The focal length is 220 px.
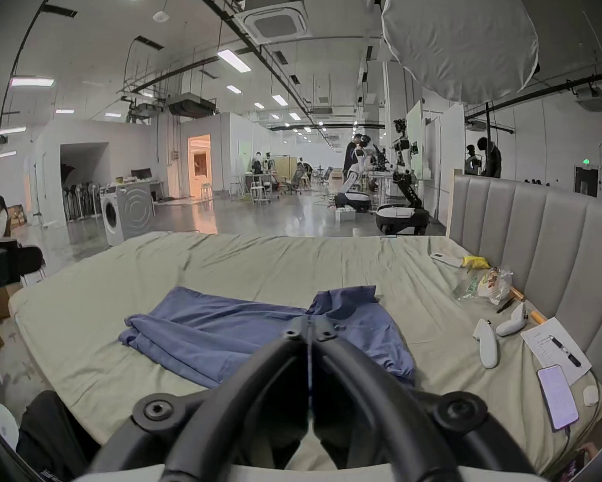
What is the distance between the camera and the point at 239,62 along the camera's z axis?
3606 millimetres

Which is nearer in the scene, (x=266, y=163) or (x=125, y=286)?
(x=125, y=286)

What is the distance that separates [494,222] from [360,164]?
358.7cm

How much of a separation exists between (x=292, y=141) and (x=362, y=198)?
458.3cm

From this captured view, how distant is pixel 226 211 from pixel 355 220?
115.05 inches

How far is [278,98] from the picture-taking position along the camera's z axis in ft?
21.835

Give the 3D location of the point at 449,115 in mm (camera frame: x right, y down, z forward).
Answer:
(2047, -1708, 2206)

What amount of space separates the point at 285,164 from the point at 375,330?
7146 mm

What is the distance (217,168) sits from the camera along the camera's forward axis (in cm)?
704.8

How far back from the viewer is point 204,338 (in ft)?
1.452

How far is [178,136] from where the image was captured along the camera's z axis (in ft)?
22.428

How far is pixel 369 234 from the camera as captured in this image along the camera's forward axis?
2.758 metres

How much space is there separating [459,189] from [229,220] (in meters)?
3.748

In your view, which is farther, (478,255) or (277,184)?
(277,184)

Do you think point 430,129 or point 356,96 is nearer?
point 430,129

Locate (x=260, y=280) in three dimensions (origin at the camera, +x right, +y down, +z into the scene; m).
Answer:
(-0.134, 0.131, 0.717)

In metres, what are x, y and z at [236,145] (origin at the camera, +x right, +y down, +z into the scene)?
(-2.276, -3.294, 6.914)

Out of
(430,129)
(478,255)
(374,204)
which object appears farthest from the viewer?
(374,204)

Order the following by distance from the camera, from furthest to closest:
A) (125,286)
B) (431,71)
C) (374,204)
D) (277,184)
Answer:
(277,184) → (374,204) → (431,71) → (125,286)

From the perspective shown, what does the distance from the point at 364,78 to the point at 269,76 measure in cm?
332.5

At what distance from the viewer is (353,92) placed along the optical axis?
6849 millimetres

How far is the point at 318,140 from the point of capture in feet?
23.379

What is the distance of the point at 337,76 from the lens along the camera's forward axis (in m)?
6.682
